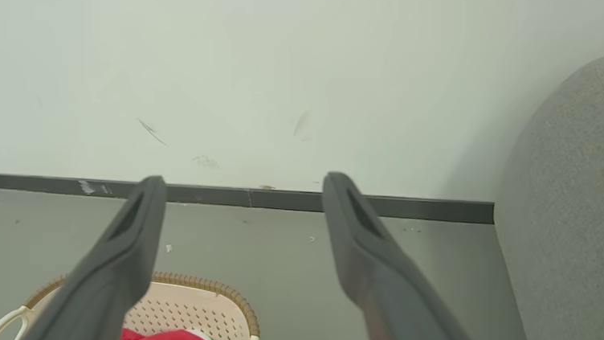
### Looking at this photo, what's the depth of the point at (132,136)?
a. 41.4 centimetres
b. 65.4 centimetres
b

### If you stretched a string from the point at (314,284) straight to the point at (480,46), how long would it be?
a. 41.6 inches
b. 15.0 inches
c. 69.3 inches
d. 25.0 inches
b

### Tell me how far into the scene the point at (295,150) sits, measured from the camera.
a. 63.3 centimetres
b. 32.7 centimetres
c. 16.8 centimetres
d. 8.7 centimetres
a

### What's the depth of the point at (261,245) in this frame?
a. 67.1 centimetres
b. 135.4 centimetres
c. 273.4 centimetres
a

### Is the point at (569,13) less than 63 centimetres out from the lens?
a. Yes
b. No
a

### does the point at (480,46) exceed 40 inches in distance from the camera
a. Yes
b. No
b

